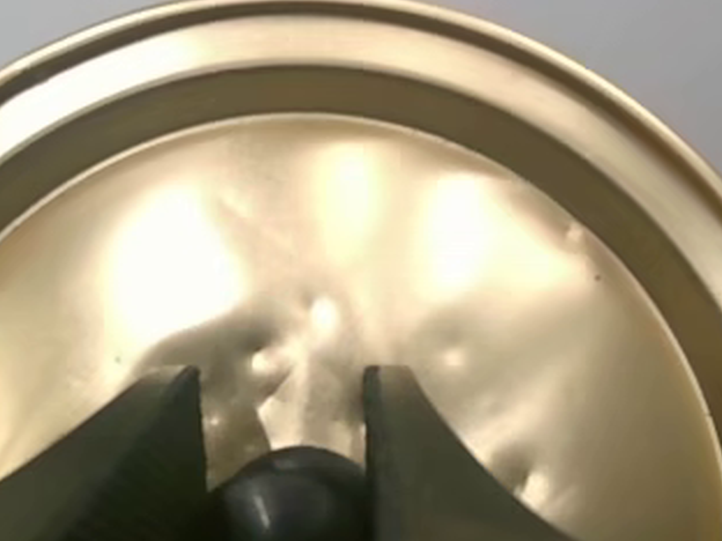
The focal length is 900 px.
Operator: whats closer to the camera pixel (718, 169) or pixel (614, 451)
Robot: pixel (614, 451)
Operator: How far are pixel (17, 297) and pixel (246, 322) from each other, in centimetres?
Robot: 3.9 centimeters
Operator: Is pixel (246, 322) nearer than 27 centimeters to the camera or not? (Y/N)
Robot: Y
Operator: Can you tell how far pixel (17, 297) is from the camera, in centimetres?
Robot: 15.1 centimeters
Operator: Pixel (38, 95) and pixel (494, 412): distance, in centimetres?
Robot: 9.0 centimeters
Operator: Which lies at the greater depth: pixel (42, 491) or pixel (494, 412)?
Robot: pixel (494, 412)
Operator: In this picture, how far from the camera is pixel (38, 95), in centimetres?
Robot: 14.5 centimeters
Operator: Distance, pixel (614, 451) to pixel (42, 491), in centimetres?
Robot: 9.1 centimeters
